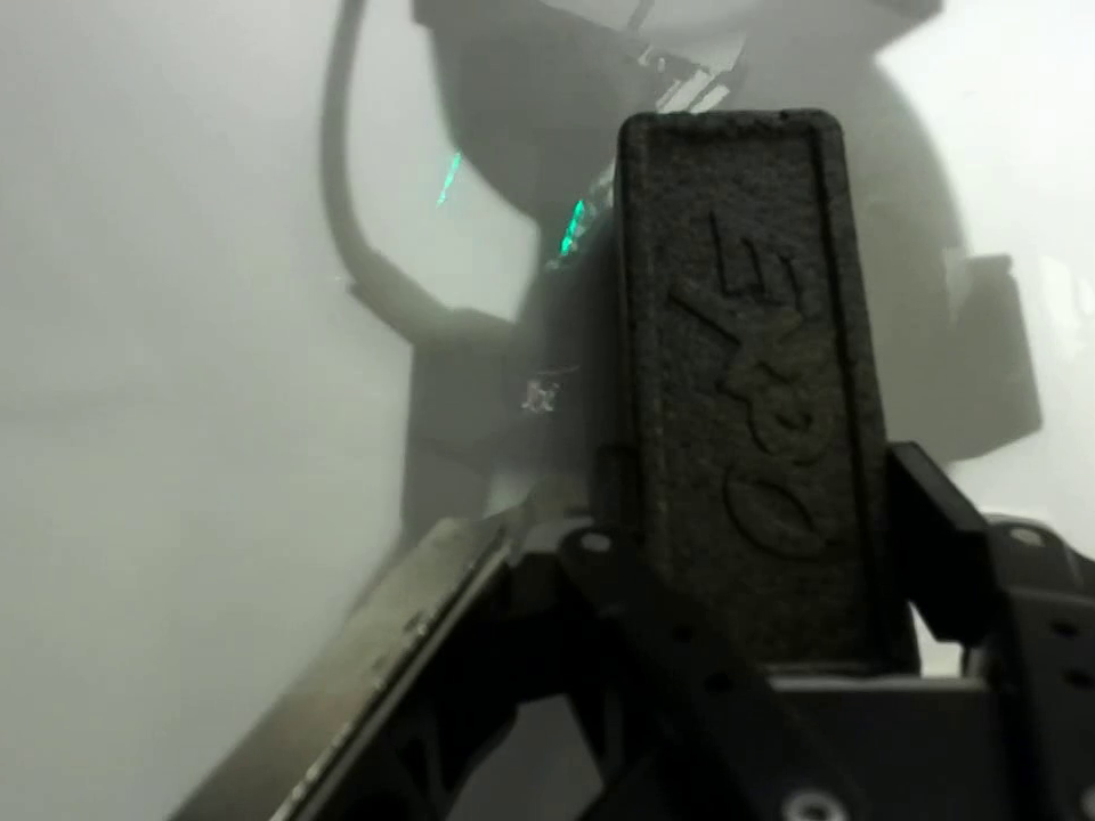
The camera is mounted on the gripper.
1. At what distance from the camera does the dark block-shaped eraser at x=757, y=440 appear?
~152 mm
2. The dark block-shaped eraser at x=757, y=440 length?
~110 mm
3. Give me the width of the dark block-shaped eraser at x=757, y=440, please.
~47 mm
